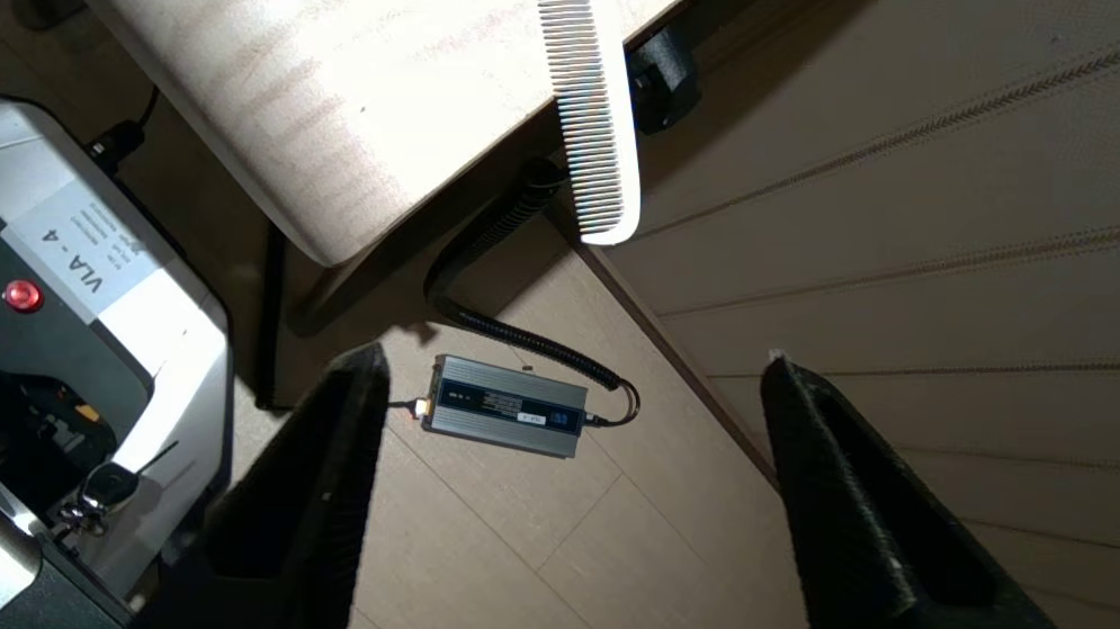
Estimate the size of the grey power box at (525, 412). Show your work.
Physical span ≈ 22.6 cm
Edges: (430, 390), (582, 426)
Span in the image = √((582 - 430)² + (426 - 390)²) = 156 px
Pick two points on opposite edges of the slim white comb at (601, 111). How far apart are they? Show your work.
Physical span ≈ 2.4 cm
Edges: (560, 119), (630, 107)
Span in the image = √((630 - 560)² + (119 - 107)²) = 71 px
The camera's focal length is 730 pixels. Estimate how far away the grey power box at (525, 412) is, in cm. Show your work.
Distance from the camera = focal length · physical span / span in the image = 730 · 22.6 / 156 = 105.8 cm
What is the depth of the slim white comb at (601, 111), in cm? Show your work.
Distance from the camera = focal length · physical span / span in the image = 730 · 2.4 / 71 = 24.7 cm
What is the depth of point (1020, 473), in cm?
65.9
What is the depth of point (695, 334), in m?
0.974
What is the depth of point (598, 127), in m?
0.242
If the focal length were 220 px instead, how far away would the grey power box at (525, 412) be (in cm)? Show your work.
Distance from the camera = focal length · physical span / span in the image = 220 · 22.6 / 156 = 31.9 cm
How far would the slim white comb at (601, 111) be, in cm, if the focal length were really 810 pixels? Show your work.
Distance from the camera = focal length · physical span / span in the image = 810 · 2.4 / 71 = 27.4 cm
